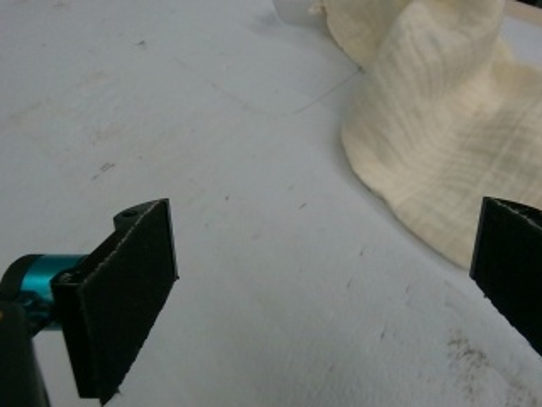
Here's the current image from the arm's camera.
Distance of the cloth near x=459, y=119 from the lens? Roughly 22.2cm from the viewpoint.
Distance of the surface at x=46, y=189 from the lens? Roughly 22.6cm from the viewpoint.
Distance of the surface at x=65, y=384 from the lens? Roughly 15.9cm from the viewpoint.
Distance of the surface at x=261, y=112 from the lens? Roughly 25.7cm from the viewpoint.
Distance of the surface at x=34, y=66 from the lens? Roughly 30.9cm from the viewpoint.
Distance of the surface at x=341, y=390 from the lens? Roughly 15.0cm from the viewpoint.
